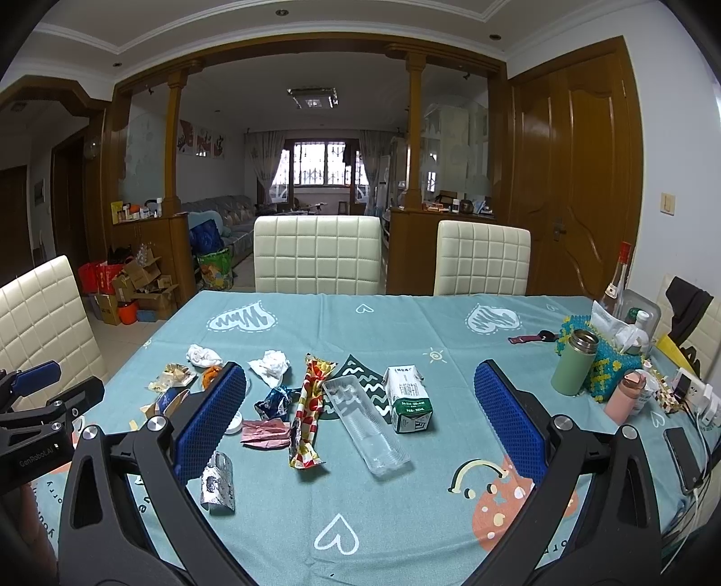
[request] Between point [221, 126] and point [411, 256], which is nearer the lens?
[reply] point [411, 256]
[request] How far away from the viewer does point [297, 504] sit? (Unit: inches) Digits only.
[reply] 8.9
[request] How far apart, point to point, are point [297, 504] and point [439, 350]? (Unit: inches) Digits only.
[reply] 15.0
